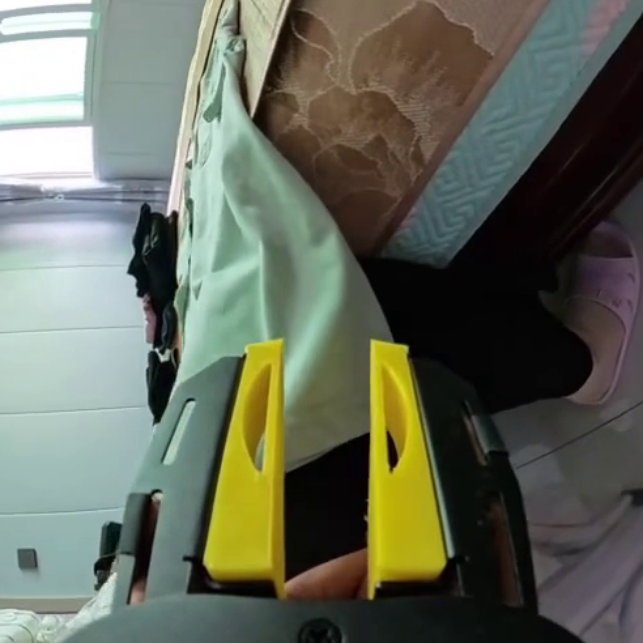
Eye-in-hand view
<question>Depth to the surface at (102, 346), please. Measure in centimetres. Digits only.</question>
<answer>244.5</answer>
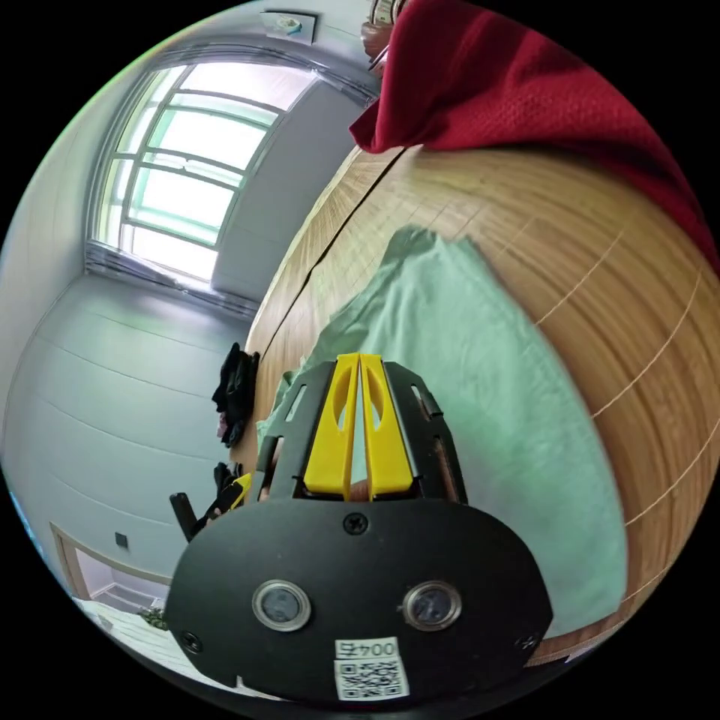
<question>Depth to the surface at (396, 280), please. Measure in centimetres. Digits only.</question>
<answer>26.6</answer>
